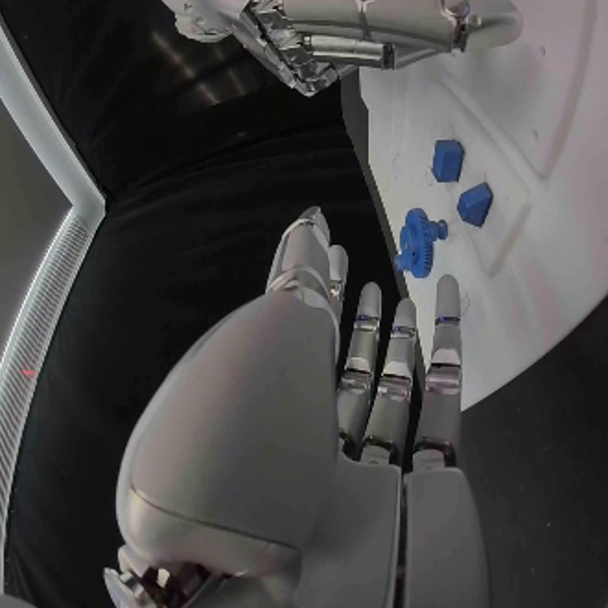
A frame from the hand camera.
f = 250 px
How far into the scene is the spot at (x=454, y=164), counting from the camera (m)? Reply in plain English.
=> It's 0.144 m away.
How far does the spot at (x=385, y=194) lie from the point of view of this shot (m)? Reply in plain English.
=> It's 0.361 m away.
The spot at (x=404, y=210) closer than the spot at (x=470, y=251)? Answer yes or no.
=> No
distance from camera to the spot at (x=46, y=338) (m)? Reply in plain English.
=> Looks like 0.944 m.
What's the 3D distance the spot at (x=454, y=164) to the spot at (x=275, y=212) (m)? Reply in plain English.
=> It's about 0.835 m.
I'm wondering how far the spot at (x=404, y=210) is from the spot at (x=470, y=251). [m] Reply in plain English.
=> Close to 0.146 m.
